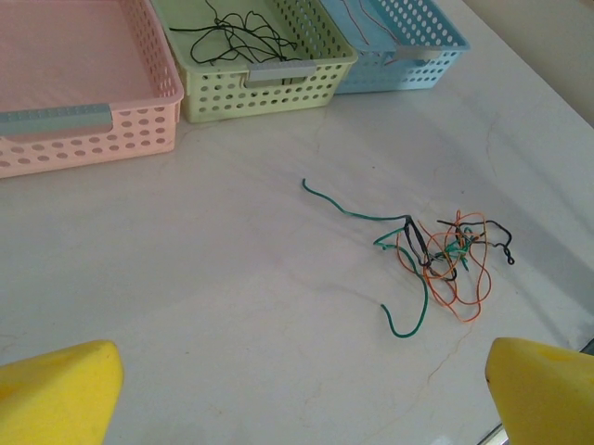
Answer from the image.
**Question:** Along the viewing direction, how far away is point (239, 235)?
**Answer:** about 36.3 cm

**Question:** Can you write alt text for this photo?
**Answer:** A robot gripper faces a tangle of coloured wires or cords on a pale surface, with perforated baskets behind.

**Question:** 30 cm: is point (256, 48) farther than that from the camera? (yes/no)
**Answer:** yes

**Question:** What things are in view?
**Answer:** Three plastic baskets, tangled wires or cords, a pale tabletop and two gripper fingers are in view.

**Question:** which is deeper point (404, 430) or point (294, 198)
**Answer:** point (294, 198)

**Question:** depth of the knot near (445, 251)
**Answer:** about 41.7 cm

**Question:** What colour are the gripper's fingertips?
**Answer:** The gripper's fingertips are yellow.

